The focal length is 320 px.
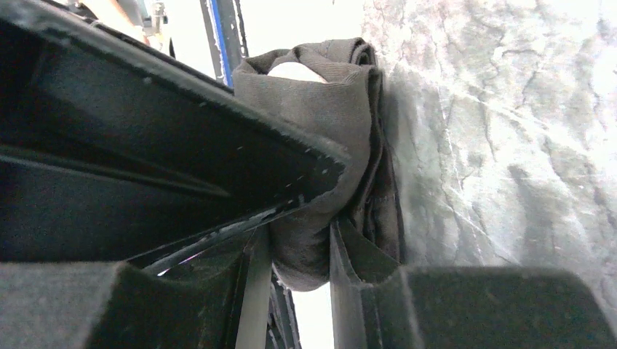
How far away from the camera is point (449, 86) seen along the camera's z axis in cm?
9.1

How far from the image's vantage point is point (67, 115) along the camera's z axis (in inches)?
2.36

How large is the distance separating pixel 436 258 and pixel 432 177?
3.0cm

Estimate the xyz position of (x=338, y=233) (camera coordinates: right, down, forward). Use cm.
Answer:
(0.8, 2.0, 10.7)

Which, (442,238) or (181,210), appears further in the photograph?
(442,238)

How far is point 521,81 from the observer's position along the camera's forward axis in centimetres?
7.3

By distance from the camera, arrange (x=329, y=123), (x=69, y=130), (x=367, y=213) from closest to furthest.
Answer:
(x=69, y=130) < (x=329, y=123) < (x=367, y=213)

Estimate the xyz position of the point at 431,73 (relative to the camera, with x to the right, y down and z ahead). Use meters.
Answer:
(0.036, -0.030, 0.096)

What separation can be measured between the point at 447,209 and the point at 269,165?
0.200 feet

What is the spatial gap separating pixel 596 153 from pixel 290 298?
29.8 cm

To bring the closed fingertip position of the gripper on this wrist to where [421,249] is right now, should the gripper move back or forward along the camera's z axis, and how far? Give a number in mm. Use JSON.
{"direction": "back", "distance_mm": 30}

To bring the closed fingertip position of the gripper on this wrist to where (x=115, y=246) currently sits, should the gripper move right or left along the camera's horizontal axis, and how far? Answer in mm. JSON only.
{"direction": "left", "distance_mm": 42}

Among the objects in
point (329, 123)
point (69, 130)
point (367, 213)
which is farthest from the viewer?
point (367, 213)

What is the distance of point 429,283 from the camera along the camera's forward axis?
3.3 cm

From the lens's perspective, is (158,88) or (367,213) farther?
(367,213)

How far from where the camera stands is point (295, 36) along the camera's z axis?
171 millimetres

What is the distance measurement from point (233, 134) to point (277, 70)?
0.04 metres

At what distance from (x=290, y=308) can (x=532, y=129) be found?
30.4 cm

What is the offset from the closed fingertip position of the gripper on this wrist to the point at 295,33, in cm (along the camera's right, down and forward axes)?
(-0.4, -9.3, 2.0)

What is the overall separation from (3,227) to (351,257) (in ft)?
0.26

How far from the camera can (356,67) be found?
0.331 ft

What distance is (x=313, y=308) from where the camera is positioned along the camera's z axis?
256 mm

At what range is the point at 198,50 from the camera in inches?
16.43

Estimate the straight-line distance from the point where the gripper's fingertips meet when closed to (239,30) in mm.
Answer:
177

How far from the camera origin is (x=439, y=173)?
103mm

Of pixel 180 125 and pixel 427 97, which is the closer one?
pixel 180 125

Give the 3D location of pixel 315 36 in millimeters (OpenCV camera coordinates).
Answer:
(1, -65, 151)
